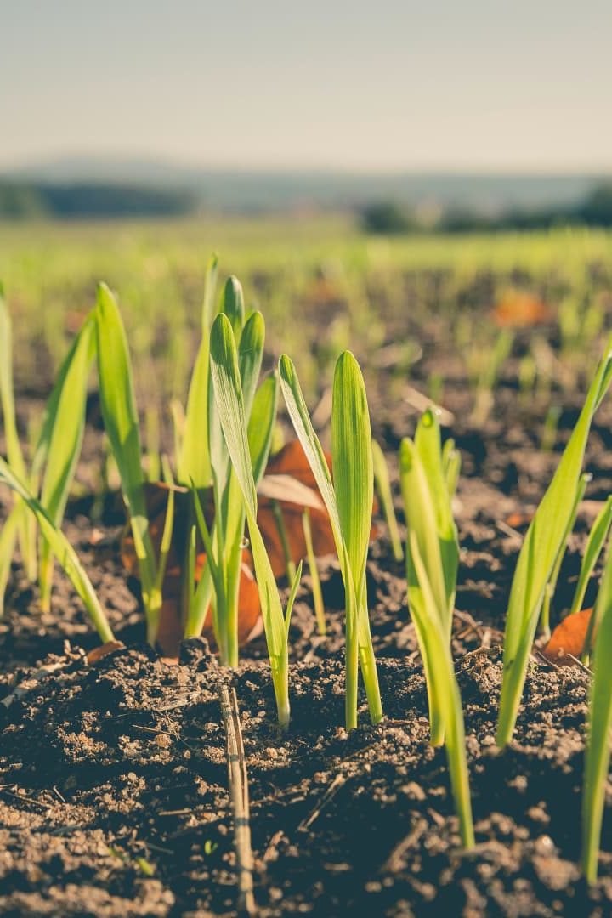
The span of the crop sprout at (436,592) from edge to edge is 0.9 centimeters.
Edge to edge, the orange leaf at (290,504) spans 4.3 centimeters.
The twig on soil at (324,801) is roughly 0.2 centimeters across.
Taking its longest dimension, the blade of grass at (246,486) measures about 9.2 centimeters.
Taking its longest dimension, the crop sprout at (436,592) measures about 8.8 centimeters.
